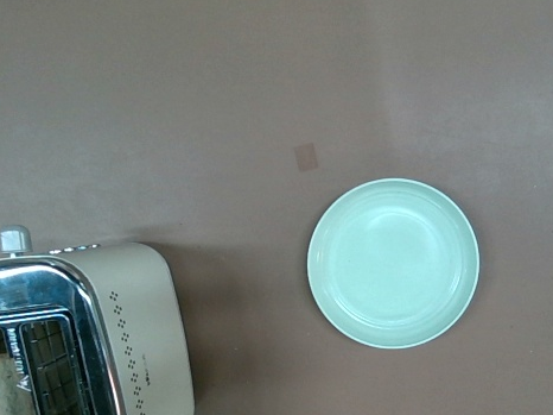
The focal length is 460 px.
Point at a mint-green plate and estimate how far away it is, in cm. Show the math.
Position in the image: (394, 262)
Opposite edges: (307, 263), (478, 263)
Apparent size = 478 - 307 = 171 px
Real size ~ 19.9 cm
Distance = focal length * real size / apparent size = 460 * 19.9 / 171 = 53.5 cm
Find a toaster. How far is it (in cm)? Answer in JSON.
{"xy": [86, 319], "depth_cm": 38.7}
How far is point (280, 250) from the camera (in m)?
0.559
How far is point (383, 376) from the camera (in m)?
0.577
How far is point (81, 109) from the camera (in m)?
0.542
